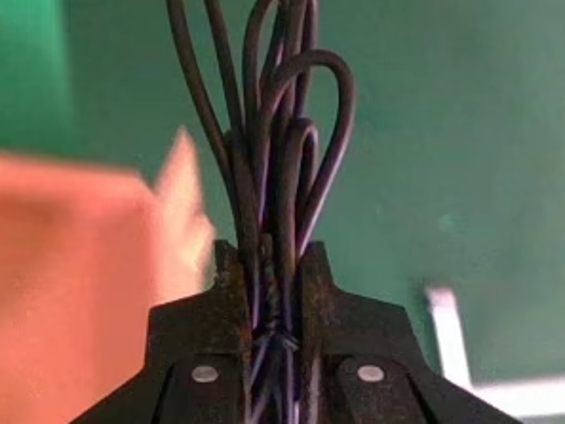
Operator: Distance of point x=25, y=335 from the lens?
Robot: approximately 385 mm
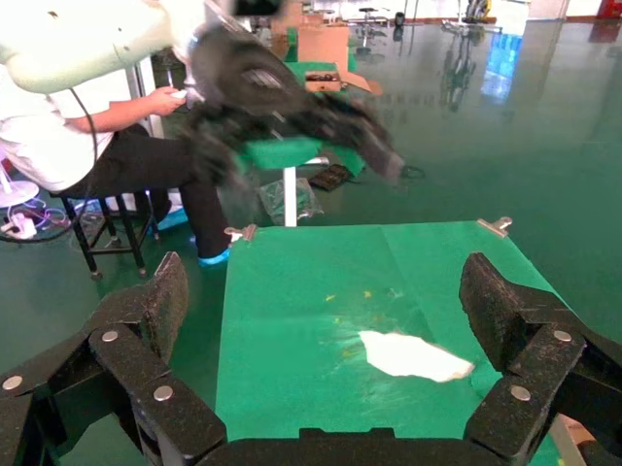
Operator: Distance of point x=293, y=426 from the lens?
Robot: approximately 532 mm
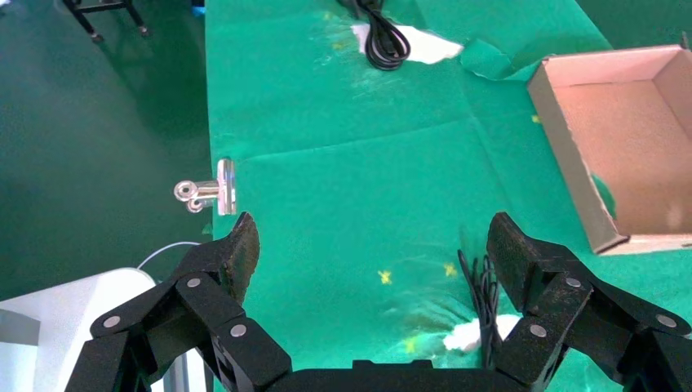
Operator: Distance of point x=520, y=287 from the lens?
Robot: approximately 119 mm
